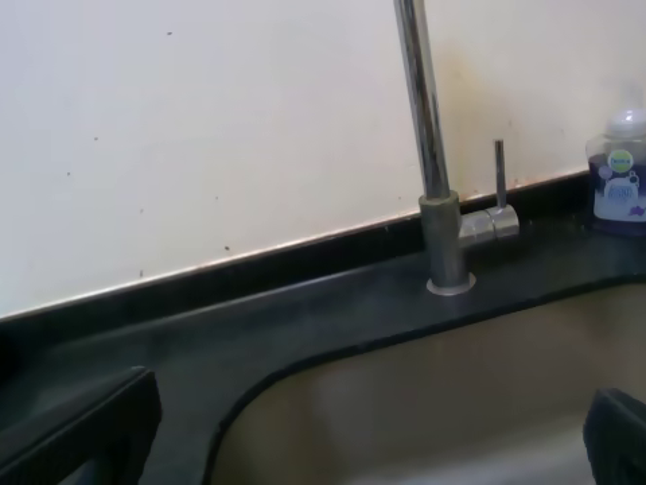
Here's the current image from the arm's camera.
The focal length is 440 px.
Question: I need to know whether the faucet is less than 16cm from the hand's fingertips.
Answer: no

